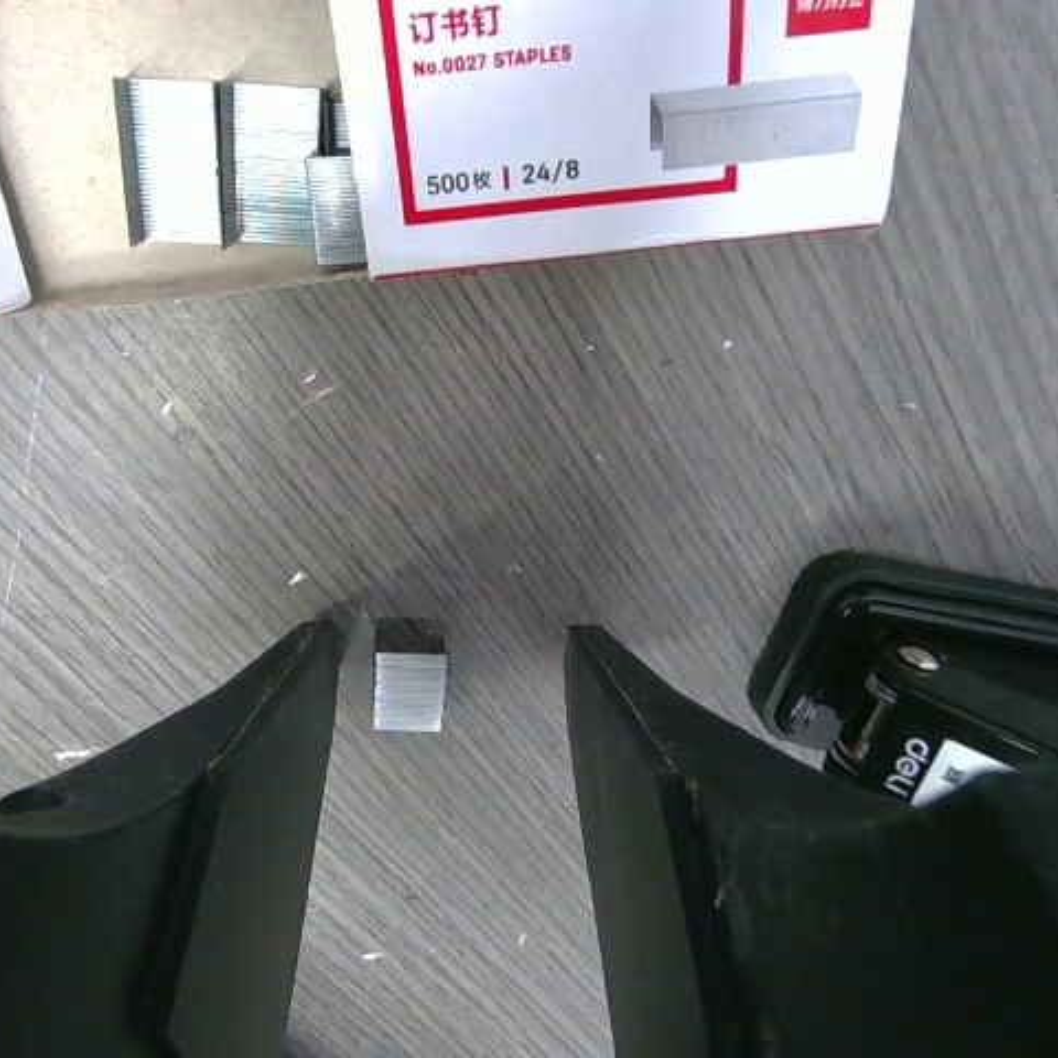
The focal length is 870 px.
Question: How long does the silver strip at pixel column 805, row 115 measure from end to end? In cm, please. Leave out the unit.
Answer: 2.6

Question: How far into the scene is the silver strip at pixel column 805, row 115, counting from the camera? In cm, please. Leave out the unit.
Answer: 10.6

